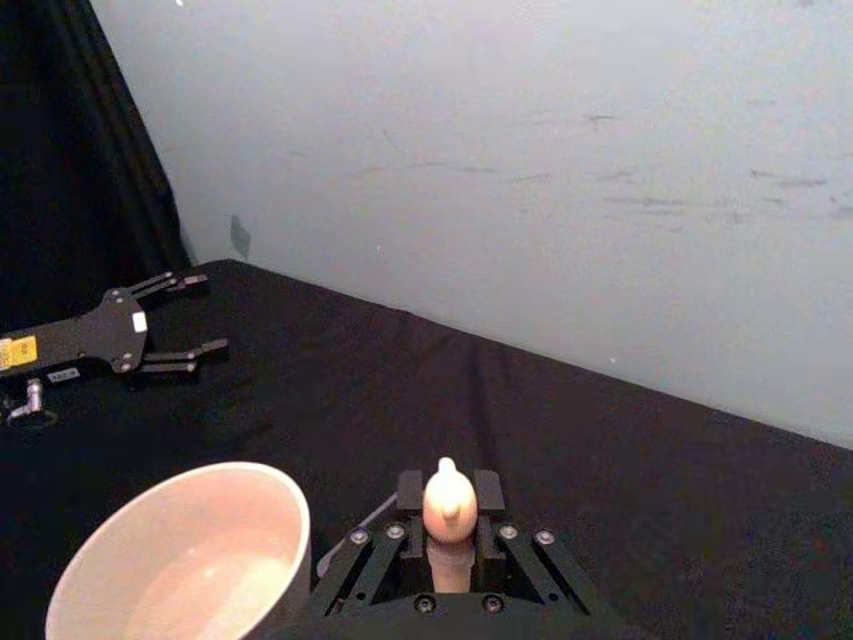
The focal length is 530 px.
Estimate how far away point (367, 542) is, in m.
0.128
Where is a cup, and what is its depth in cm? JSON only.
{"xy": [133, 547], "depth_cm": 30.7}
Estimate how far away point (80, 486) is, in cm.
43.4
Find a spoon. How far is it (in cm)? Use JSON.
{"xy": [448, 498], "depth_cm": 14.1}
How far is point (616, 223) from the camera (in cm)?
40.2
